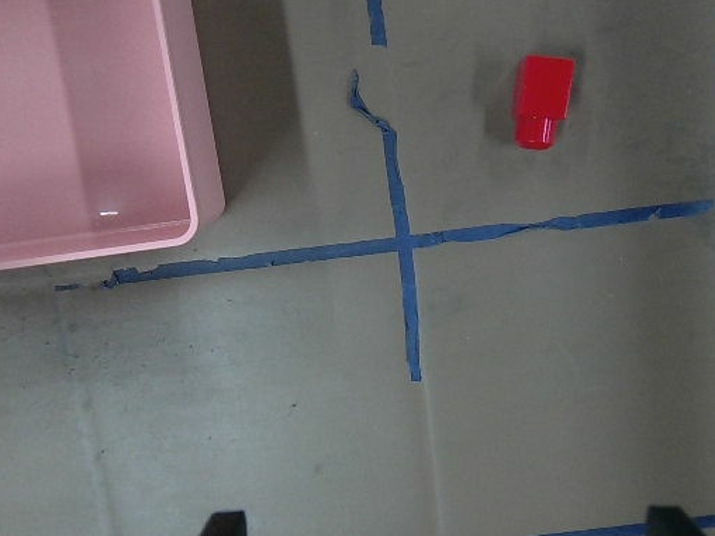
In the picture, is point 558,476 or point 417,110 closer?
point 417,110

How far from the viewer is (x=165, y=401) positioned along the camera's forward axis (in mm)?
486

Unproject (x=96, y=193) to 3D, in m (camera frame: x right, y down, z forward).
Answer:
(-0.180, -0.051, 0.465)

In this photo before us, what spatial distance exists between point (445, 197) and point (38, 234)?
0.28 metres

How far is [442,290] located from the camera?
466 millimetres

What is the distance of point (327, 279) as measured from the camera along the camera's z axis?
0.47 m

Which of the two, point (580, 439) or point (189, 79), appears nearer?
point (189, 79)

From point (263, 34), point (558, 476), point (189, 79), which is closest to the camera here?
point (189, 79)

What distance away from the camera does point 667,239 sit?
17.88 inches

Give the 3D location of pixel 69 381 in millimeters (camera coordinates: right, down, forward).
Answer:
(-210, 83, 487)

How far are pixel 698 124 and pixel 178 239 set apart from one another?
1.157 feet

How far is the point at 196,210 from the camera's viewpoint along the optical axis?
0.37m

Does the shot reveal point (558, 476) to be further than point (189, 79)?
Yes

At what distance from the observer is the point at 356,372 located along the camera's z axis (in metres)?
0.48

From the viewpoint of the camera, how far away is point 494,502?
1.592 ft

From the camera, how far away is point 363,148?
17.92 inches

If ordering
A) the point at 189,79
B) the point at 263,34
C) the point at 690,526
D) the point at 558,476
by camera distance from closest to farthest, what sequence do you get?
the point at 690,526 < the point at 189,79 < the point at 263,34 < the point at 558,476

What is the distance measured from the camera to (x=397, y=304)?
0.47 meters

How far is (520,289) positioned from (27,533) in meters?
0.41

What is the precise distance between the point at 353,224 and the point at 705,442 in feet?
1.01

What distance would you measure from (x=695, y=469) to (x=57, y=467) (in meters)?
0.48

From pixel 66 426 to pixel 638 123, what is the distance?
0.47 m

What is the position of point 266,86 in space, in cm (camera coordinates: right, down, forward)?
(-6.1, -12.3, 45.2)
